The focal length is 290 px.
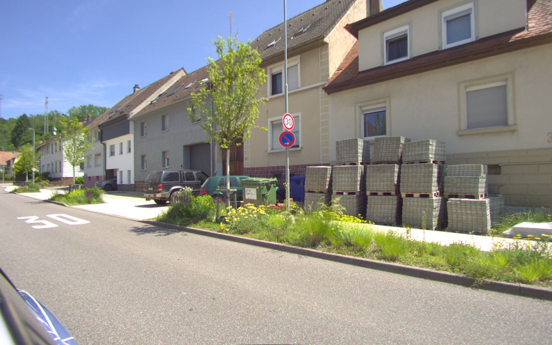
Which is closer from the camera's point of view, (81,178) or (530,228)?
(530,228)

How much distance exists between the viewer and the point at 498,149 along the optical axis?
8.90 meters

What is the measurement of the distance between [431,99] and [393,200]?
14.9 ft

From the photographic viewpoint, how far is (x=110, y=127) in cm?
2906

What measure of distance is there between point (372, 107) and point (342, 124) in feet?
4.45

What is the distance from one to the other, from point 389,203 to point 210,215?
518 centimetres

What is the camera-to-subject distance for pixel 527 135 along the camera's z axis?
27.8ft

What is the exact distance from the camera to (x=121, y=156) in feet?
92.3

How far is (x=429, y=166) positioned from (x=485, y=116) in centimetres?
372

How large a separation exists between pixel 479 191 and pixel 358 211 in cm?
310

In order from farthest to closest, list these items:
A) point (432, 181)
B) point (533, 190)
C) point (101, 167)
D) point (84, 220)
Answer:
1. point (101, 167)
2. point (84, 220)
3. point (533, 190)
4. point (432, 181)

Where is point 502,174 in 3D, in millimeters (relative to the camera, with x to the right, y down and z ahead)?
(7063, 103, 8795)

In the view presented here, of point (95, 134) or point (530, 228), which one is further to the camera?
point (95, 134)

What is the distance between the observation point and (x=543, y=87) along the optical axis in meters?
8.25

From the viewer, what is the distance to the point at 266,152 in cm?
1539

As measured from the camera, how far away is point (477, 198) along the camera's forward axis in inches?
289

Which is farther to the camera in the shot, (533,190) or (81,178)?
(81,178)

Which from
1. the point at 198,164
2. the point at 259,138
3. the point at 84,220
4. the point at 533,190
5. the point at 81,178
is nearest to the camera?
the point at 533,190

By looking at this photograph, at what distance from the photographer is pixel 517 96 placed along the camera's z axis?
863 centimetres

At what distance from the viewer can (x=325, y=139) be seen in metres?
13.0

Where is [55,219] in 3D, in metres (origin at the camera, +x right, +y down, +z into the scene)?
(-8.30, 1.78, 11.00)

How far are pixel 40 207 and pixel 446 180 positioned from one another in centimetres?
1949

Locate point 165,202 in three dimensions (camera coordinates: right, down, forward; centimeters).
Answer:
(-574, 160, 1543)
